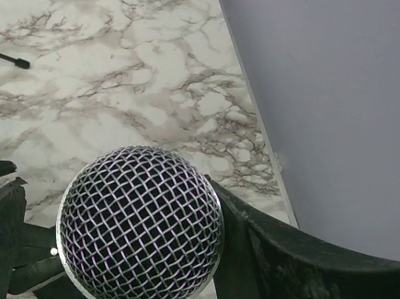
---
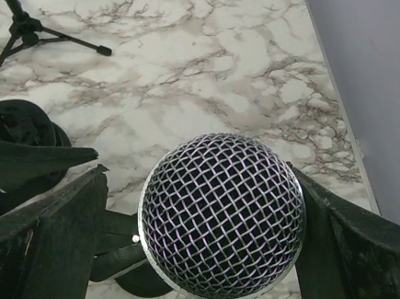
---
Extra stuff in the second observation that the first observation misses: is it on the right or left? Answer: left
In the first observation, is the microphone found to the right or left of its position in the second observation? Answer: left
